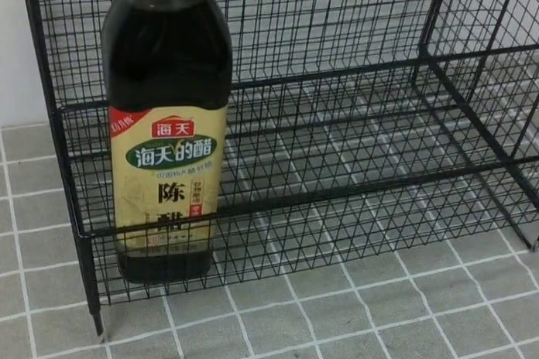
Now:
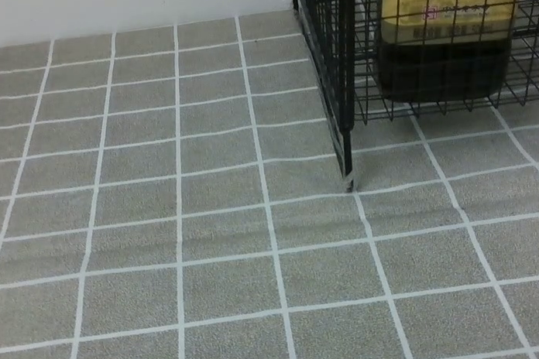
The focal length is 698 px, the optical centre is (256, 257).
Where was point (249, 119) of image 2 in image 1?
[17, 262]
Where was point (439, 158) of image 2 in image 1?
[171, 306]
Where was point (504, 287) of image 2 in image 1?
out of view
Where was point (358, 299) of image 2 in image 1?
out of view
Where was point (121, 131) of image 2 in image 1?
out of view
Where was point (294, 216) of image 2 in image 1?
out of view
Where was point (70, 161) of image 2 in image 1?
out of view
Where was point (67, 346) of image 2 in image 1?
out of view
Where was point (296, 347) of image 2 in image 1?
out of view
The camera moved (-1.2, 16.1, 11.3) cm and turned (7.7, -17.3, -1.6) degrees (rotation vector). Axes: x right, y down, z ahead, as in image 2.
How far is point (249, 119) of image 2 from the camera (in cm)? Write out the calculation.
Same point in image 1: (17, 262)
Lens distortion: small
Without the rotation = (17, 262) rotated by (-7.7, 17.3, 1.6) degrees = (234, 351)
Disparity in y = 351 - 119 = 232 px
Pixels from centre = 351 - 257 = 94 px
Depth = (focal length * move down - pixels from centre * move ahead) / disparity = (698 * 16.1 - 94 * 11.3) / 232 = (11237.8 - 1062.2) / 232 = 10175.6 / 232 = 43.9 cm
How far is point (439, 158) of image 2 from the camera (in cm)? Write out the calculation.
Same point in image 1: (171, 306)
Lens distortion: small
Without the rotation = (171, 306) rotated by (-7.7, 17.3, 1.6) degrees = (382, 404)
Disparity in y = 404 - 158 = 246 px
Pixels from centre = 404 - 257 = 147 px
Depth = (focal length * move down - pixels from centre * move ahead) / disparity = (698 * 16.1 - 147 * 11.3) / 246 = (11237.8 - 1661.1) / 246 = 9576.7 / 246 = 38.9 cm
